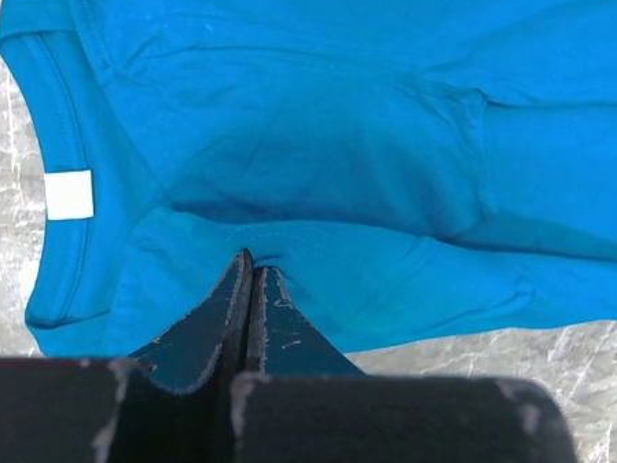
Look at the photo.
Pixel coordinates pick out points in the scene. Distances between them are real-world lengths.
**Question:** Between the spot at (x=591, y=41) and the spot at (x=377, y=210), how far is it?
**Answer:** 162 mm

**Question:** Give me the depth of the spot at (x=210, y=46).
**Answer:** 280 mm

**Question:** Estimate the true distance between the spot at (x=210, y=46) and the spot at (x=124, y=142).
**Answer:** 70 mm

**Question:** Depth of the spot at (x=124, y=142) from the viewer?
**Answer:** 285 mm

